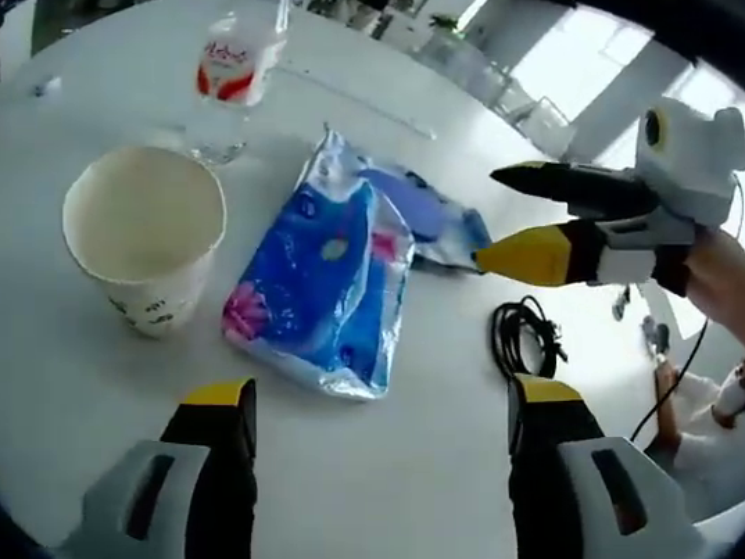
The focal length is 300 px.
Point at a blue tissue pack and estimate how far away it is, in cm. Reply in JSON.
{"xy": [318, 269], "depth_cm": 17.9}
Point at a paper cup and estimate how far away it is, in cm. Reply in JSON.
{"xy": [144, 235], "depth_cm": 11.9}
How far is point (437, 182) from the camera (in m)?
0.373
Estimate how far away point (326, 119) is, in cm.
32.5
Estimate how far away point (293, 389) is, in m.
0.154
